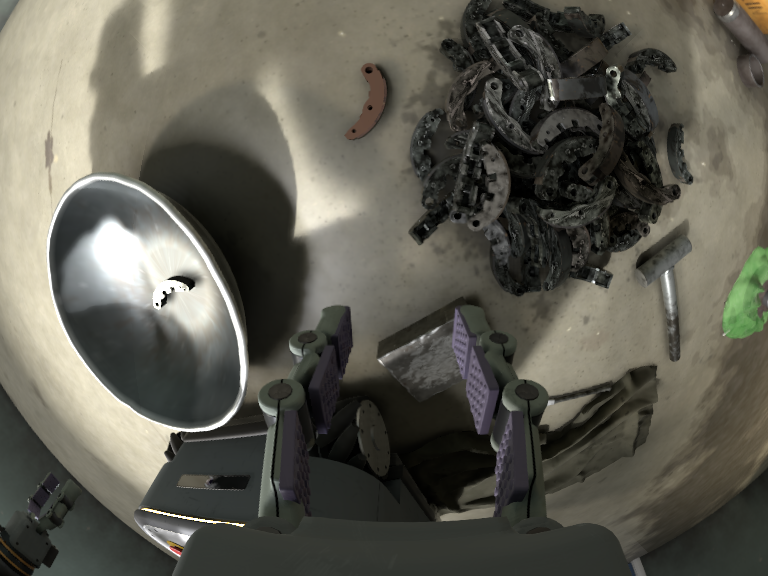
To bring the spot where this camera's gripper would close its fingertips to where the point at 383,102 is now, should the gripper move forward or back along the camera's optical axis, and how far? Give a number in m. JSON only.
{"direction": "forward", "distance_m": 0.149}

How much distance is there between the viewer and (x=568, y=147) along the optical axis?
0.773 ft

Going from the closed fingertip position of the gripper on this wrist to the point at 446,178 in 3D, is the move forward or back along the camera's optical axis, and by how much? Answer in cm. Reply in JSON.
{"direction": "forward", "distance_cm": 19.2}

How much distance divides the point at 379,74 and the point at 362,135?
0.067m

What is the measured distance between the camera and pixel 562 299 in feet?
1.241

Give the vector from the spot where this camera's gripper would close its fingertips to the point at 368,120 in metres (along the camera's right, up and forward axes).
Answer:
(-0.024, 0.193, 0.157)

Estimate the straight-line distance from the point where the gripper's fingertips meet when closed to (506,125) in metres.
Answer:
0.232

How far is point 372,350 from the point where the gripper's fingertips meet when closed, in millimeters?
291

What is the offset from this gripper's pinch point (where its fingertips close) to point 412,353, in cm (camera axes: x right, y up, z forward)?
(2.5, -5.2, 23.5)

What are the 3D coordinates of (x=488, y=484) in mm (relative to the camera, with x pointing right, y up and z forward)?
(212, -398, 547)

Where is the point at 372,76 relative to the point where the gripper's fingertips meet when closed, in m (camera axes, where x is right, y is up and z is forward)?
(-0.020, 0.237, 0.138)

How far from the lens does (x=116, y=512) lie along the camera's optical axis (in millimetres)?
990

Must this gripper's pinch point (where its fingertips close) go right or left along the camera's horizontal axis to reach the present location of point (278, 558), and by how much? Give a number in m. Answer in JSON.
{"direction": "left", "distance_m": 0.024}

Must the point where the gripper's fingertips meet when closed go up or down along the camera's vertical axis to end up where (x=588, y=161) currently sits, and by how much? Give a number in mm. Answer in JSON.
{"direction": "up", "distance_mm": 140}

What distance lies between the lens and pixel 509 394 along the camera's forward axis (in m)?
0.089

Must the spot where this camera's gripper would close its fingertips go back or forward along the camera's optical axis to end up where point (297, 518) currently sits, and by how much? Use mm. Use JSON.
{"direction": "back", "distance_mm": 77}

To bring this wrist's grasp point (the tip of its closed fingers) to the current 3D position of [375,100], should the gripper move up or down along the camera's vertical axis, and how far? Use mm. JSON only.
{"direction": "up", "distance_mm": 213}

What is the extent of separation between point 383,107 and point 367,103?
0.017 m

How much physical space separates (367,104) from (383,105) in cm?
1.6

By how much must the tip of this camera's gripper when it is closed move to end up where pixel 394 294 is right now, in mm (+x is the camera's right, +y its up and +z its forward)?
(4, 17, 250)
